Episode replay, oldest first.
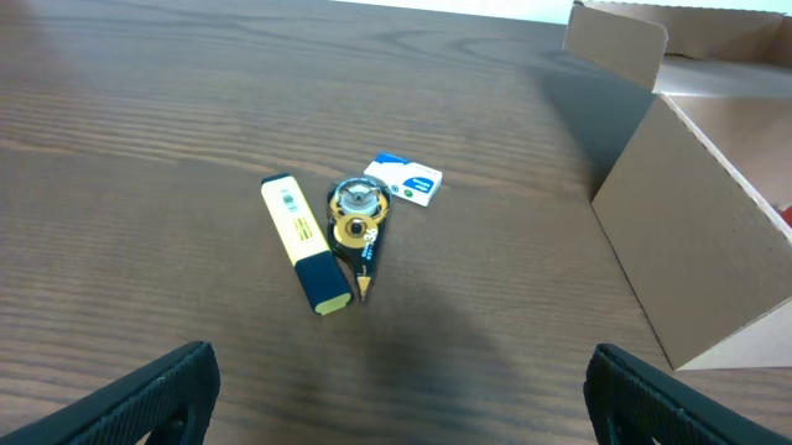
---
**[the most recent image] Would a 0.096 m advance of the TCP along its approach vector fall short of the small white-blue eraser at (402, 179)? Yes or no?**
Yes.

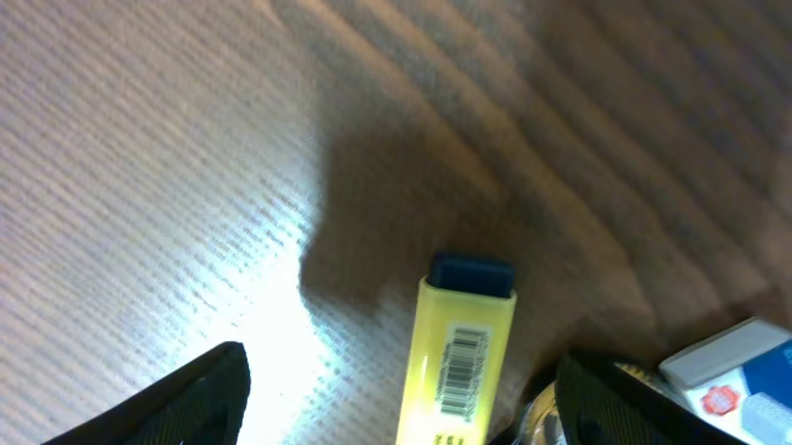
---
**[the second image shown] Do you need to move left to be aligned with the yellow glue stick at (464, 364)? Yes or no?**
No.

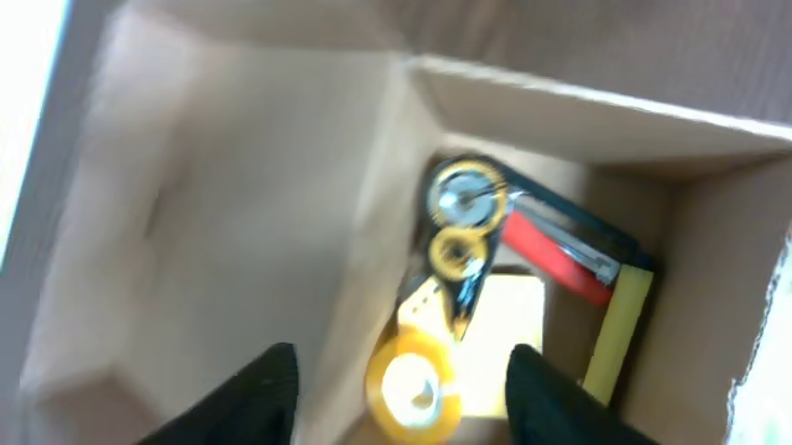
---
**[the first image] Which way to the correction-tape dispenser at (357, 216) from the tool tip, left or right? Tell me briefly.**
Compared with the jaws, the correction-tape dispenser at (357, 216) is off to the left.

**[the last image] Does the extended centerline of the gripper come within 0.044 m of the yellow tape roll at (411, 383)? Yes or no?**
No.

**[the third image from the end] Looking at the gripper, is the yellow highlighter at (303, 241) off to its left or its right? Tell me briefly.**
To reach the yellow highlighter at (303, 241), the hand has to go left.

